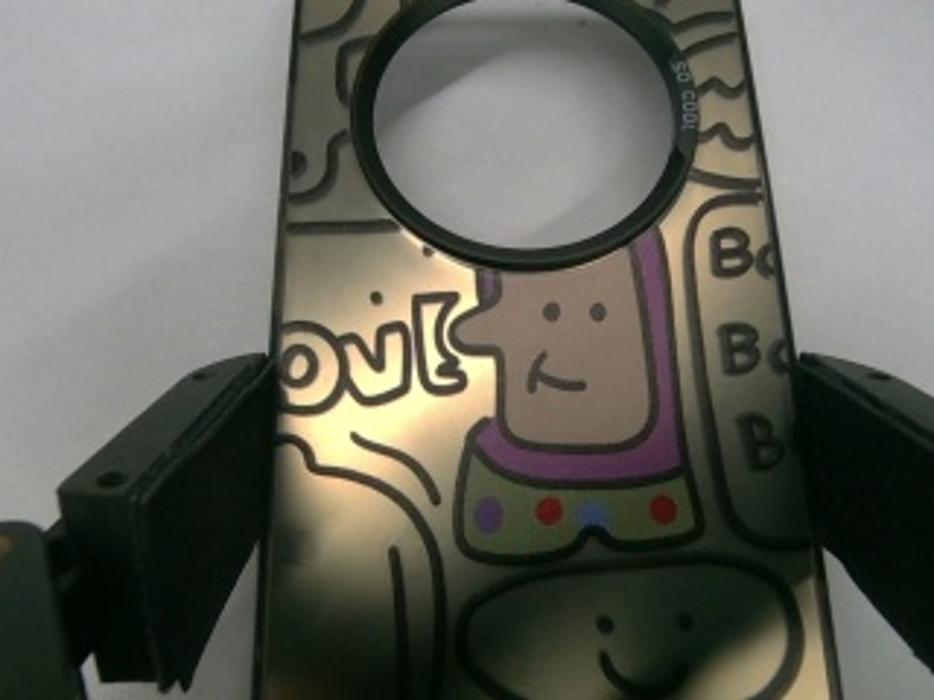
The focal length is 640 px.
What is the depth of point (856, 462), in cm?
7.3
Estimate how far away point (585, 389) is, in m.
0.08
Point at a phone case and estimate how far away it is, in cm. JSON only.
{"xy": [573, 584], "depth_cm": 7.8}
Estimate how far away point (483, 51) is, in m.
0.12
